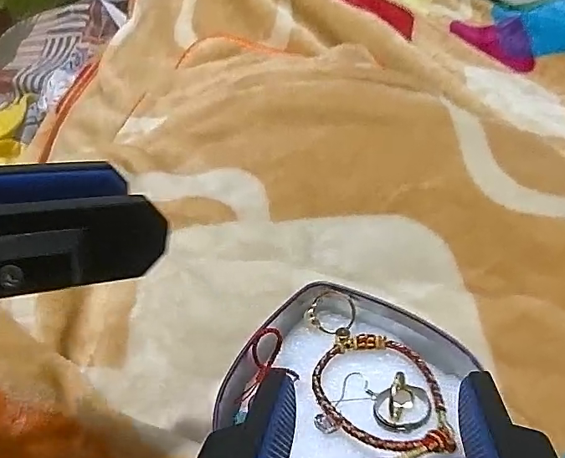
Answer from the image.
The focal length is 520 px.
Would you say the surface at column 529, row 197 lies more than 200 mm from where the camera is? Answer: Yep
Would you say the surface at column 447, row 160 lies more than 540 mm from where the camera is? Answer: Nope
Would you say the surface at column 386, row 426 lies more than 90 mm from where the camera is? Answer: Yep
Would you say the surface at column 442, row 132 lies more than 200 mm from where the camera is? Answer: Yep
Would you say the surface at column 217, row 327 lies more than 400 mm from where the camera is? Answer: Nope
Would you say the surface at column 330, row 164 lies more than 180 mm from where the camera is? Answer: Yep
